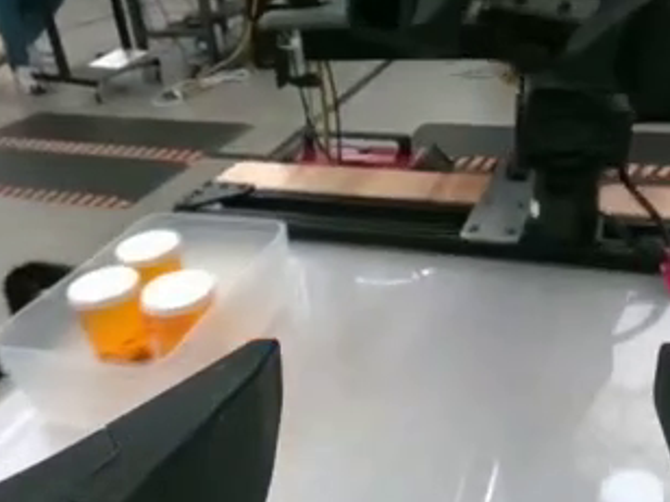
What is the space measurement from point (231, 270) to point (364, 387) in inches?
6.23

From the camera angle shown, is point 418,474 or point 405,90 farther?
point 405,90

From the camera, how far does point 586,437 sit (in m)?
0.396

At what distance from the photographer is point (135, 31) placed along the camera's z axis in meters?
4.698

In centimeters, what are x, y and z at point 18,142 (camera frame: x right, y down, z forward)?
(-158.9, -55.2, 374.2)

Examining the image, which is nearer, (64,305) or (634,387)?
(634,387)

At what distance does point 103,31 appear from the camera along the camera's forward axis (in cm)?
499.9

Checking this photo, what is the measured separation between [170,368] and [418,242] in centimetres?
26.8

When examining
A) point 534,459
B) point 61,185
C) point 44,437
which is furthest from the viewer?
point 61,185

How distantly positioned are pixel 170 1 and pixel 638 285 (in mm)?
4800

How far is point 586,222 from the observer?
556 millimetres

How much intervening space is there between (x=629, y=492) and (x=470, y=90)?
11.644ft

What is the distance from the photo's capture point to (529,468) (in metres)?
0.383

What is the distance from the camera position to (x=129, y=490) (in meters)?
0.065

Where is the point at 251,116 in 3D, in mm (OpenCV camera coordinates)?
(-424, -704, 3744)

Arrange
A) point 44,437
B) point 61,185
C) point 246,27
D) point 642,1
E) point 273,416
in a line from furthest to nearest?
point 246,27 → point 61,185 → point 44,437 → point 642,1 → point 273,416

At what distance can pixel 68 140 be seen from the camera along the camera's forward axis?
3670 millimetres

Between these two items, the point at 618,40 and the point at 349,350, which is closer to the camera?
the point at 618,40

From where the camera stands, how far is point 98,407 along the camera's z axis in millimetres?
441

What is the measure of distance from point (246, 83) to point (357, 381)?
4.003 metres

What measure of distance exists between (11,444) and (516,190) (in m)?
0.454

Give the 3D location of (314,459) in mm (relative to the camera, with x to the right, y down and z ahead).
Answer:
(-11, 121, 413)

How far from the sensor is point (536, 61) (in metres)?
0.318
